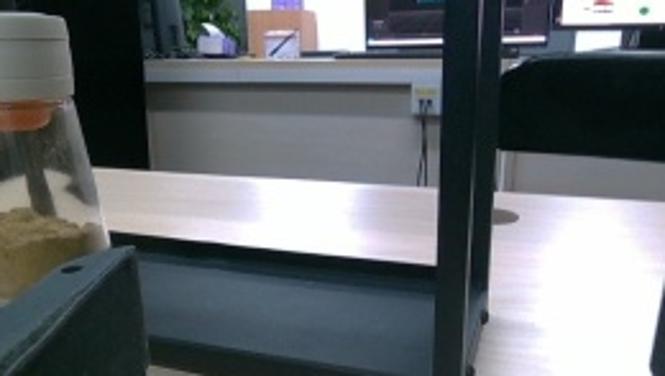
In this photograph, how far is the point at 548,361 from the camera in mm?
273

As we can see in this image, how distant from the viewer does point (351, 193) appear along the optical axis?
0.62 m

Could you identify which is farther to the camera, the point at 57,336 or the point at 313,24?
the point at 313,24

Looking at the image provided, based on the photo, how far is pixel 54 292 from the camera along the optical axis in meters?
0.08

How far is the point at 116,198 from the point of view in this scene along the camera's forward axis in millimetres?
629

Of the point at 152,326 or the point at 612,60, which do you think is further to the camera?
the point at 612,60

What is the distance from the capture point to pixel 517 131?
1.09 m

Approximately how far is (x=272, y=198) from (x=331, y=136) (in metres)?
1.22

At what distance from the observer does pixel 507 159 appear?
5.324 ft

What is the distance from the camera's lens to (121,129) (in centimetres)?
155.3

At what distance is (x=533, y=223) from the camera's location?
0.50m

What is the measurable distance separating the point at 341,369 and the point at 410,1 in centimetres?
192.1

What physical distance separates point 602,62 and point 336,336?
86.4 cm

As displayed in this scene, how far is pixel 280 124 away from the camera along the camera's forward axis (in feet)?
6.14

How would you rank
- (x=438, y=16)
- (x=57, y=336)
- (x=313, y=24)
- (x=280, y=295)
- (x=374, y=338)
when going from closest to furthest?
(x=57, y=336), (x=374, y=338), (x=280, y=295), (x=438, y=16), (x=313, y=24)

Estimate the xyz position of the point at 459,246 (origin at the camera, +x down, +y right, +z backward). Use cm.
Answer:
(2.1, 4.5, -19.6)

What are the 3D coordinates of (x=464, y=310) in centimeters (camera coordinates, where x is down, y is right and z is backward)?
(4.6, 4.9, -20.3)

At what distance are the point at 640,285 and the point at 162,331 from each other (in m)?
0.30

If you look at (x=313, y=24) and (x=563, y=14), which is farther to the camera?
(x=313, y=24)

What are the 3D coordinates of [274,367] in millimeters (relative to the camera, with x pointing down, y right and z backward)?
(83, -26, -252)

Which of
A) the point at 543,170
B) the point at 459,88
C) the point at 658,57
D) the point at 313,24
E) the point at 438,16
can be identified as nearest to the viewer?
the point at 459,88

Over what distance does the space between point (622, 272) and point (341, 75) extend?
56.38 inches

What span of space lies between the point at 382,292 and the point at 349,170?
1506mm
